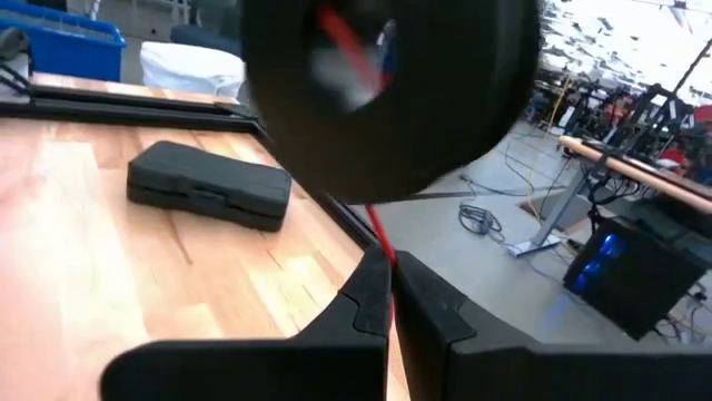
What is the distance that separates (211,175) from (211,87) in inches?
50.31

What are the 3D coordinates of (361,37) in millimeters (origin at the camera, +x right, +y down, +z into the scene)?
(1, -35, 76)

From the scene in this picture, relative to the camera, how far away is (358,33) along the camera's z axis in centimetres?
7.6

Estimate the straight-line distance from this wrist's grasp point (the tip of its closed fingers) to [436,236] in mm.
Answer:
2128

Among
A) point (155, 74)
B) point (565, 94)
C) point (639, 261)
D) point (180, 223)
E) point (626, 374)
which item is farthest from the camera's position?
point (565, 94)

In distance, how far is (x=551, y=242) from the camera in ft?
8.65

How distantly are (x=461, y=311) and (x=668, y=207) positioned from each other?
248.5 centimetres

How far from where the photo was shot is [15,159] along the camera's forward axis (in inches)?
13.76

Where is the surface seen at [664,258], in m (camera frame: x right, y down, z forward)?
(1.543, 0.283, 1.792)

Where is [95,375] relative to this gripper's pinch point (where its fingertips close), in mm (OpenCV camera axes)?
(-165, 83, 100)

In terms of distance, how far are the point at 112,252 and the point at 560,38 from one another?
18.227 feet

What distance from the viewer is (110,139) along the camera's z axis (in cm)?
44.0

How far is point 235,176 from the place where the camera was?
0.39 metres

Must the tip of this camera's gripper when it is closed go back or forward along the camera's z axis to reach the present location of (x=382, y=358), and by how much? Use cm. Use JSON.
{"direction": "back", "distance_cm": 7.4}

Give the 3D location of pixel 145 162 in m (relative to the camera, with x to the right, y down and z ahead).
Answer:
(-0.208, -0.040, 0.350)

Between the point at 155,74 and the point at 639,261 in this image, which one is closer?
the point at 155,74

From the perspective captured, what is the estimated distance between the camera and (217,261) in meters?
0.32

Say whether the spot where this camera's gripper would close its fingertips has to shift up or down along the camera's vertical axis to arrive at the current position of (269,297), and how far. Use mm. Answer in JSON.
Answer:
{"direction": "down", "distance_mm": 63}

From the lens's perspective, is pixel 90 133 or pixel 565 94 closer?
pixel 90 133

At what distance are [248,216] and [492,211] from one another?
2.73 meters

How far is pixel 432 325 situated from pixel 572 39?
5560 mm

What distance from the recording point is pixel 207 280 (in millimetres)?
301

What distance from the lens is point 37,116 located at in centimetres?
42.4

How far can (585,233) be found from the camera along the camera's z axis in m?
2.75

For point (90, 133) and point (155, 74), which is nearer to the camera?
point (90, 133)

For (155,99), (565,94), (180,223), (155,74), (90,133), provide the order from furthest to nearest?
(565,94), (155,74), (155,99), (90,133), (180,223)

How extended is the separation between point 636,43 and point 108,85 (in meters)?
5.14
